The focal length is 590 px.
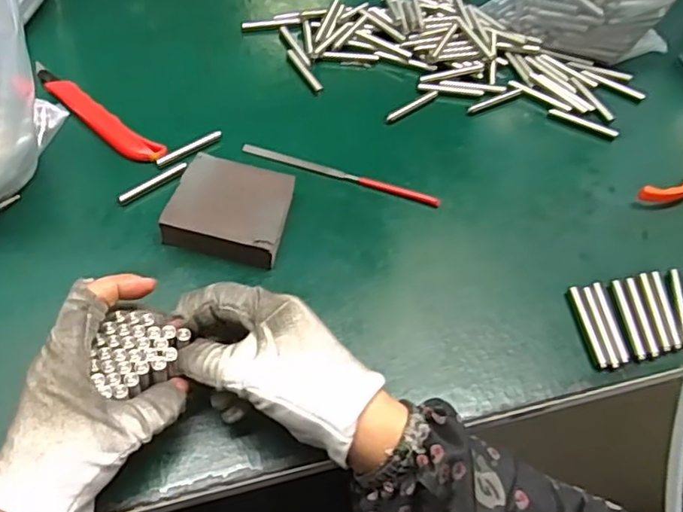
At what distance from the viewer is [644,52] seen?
2.074ft

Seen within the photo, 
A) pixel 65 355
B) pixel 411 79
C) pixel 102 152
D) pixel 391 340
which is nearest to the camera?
pixel 65 355

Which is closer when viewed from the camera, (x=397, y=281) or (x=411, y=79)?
(x=397, y=281)

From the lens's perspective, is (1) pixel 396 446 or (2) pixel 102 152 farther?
(2) pixel 102 152

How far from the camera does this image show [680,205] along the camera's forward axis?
511mm

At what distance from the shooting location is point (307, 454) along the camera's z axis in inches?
13.70

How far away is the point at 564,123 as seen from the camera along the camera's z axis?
54.4 centimetres

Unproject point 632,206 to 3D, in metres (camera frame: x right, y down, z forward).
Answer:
(0.232, -0.041, 0.502)

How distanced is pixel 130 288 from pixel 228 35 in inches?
13.08

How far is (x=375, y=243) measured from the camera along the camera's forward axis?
44.2cm

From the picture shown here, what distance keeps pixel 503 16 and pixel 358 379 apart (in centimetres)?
46.2

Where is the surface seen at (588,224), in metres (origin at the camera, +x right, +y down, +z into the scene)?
(0.188, -0.026, 0.479)

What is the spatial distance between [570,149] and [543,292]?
160mm

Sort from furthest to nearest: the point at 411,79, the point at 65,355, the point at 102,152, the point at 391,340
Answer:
the point at 411,79, the point at 102,152, the point at 391,340, the point at 65,355

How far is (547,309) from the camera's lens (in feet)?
1.42

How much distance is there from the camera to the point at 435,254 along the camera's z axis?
1.445 ft

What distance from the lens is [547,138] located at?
1.735ft

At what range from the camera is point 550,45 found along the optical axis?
1.940 feet

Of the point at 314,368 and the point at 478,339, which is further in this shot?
the point at 478,339

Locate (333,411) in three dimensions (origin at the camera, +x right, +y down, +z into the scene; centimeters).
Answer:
(-0.6, 7.6, 29.5)

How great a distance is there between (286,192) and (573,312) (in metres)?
0.22

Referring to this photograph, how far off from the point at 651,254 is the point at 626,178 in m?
0.08

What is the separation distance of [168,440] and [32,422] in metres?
0.09
